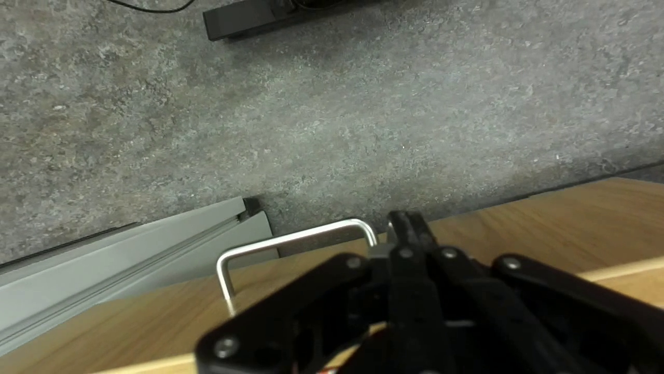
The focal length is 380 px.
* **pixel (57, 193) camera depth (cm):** 117.9
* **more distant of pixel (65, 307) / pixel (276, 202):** pixel (276, 202)
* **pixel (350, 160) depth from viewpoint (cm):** 102.0
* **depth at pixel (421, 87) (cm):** 96.5
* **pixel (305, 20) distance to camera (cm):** 99.3
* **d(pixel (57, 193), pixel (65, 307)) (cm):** 95.6
